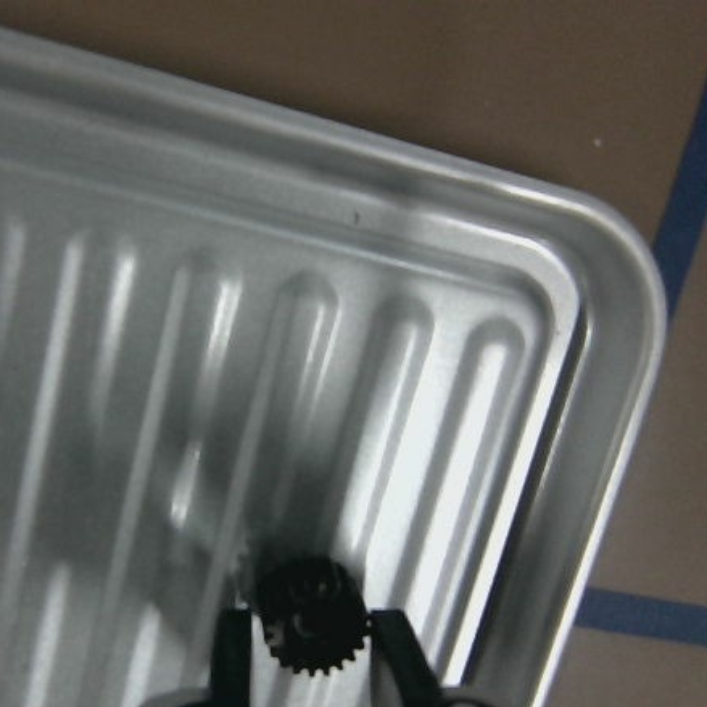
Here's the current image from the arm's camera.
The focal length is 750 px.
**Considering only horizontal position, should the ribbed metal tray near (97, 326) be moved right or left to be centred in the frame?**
right

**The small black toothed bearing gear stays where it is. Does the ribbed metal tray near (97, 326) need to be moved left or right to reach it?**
right

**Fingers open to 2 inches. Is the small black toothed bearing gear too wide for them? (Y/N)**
N

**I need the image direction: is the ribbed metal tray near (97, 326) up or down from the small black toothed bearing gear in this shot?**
up

